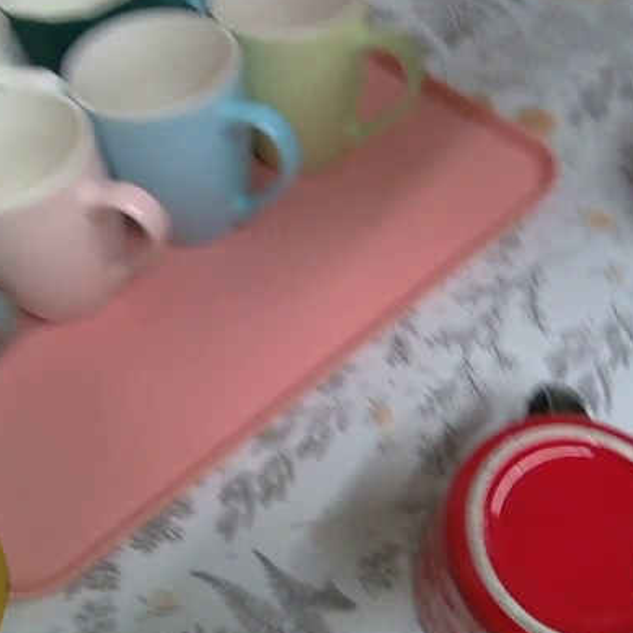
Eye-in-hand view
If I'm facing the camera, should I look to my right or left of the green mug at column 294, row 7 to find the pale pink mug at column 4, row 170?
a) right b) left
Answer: a
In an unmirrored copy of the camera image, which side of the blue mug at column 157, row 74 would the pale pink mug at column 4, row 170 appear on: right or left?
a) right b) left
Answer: b
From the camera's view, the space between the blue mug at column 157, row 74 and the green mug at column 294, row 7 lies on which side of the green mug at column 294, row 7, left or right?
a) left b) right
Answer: a
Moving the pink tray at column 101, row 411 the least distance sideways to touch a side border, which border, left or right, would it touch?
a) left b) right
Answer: a
